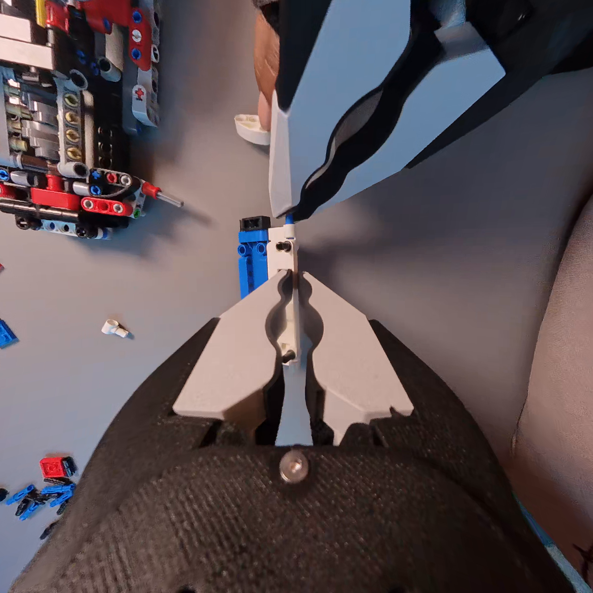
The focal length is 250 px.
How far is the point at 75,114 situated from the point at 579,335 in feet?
1.036

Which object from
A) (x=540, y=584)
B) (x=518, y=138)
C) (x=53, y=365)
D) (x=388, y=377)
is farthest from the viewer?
(x=53, y=365)

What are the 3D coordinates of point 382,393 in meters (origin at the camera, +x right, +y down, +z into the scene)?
(0.024, 0.027, 0.069)

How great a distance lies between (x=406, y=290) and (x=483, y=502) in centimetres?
15.2

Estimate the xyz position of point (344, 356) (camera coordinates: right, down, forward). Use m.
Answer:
(0.015, 0.019, 0.080)

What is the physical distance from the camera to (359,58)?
0.232ft

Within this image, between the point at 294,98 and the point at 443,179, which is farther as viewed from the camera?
the point at 443,179

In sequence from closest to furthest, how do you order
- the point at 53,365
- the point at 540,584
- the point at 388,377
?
1. the point at 540,584
2. the point at 388,377
3. the point at 53,365

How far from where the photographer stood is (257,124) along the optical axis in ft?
0.498

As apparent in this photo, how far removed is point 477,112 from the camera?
9.1 centimetres

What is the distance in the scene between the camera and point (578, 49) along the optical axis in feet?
0.475

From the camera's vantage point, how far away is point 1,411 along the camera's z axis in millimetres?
196

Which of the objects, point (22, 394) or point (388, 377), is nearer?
point (388, 377)

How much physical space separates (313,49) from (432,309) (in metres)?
0.175

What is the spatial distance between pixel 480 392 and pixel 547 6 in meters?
0.228

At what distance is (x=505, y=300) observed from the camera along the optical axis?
0.624 ft

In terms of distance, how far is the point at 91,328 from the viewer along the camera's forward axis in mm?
184

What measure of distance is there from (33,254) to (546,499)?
40.6 centimetres

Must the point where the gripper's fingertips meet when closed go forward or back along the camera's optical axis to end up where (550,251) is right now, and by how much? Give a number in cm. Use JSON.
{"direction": "forward", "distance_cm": 3.0}

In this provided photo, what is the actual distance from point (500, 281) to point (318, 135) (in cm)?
18.1

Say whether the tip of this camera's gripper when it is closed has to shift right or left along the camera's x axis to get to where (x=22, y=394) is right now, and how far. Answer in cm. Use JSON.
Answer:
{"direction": "left", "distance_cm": 21.3}

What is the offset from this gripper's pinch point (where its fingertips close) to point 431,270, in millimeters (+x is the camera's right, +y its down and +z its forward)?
(100, -5, 31)

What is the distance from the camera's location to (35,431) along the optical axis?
201 millimetres

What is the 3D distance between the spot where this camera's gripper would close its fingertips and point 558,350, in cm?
18.6

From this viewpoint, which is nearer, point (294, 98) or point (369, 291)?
point (294, 98)

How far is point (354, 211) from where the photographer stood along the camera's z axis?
17.3 cm

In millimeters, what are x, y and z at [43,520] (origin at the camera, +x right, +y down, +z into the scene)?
(-224, 198, 220)
